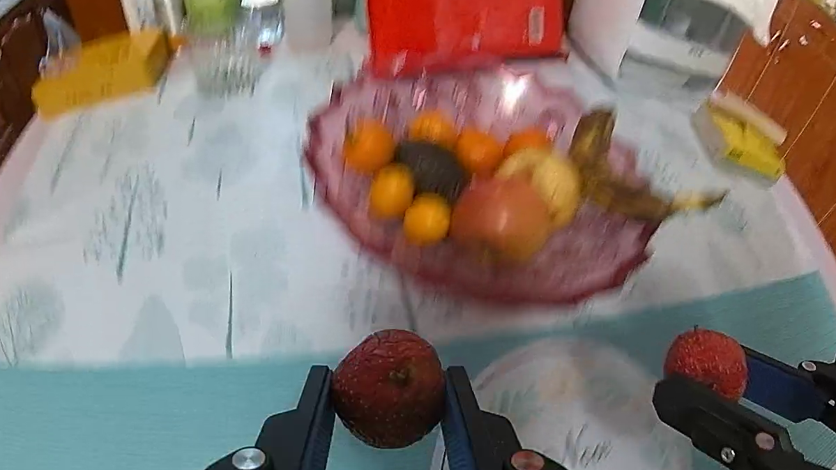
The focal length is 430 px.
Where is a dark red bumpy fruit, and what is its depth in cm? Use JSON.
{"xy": [388, 389], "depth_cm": 10.3}
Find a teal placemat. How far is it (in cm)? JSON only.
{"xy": [104, 469], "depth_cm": 22.0}
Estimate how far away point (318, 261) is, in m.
0.320
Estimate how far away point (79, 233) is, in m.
0.322
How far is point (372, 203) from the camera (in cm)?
30.0
